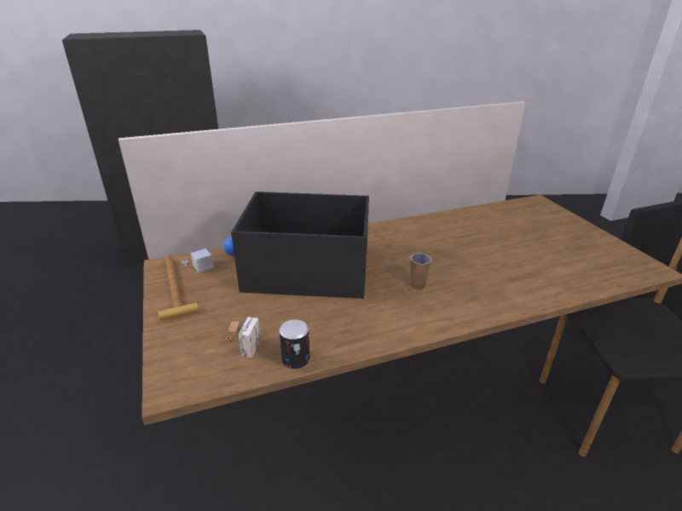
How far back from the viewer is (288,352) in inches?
45.33

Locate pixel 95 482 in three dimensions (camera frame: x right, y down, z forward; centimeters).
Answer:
(-91.5, 84.8, 171.0)

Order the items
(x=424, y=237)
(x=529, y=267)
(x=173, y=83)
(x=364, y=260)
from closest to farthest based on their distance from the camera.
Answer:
1. (x=364, y=260)
2. (x=529, y=267)
3. (x=424, y=237)
4. (x=173, y=83)

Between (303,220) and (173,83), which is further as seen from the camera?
(173,83)

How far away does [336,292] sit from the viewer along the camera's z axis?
1.438 m

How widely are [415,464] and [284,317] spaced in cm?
88.2

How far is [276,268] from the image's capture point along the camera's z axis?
55.47 inches

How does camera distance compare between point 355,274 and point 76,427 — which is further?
point 76,427

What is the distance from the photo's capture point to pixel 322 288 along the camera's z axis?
1.434m

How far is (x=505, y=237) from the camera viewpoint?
70.36 inches

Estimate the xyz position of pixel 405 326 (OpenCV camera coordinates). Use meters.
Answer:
(0.187, 0.207, 1.330)

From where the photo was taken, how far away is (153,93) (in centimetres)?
254.5

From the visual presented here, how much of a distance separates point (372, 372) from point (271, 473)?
66.9cm

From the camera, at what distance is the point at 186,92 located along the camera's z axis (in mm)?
2600

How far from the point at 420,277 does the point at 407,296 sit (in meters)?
0.076

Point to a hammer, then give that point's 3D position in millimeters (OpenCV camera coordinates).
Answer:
(175, 295), at (-511, 122, 1413)

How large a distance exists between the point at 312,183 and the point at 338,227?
0.403m

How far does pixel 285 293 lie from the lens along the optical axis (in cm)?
145.6

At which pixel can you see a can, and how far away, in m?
(294, 344), 1.135 m

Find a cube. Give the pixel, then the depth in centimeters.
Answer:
[202,260], 155.0 centimeters

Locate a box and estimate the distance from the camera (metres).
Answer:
[249,337], 1.180 metres
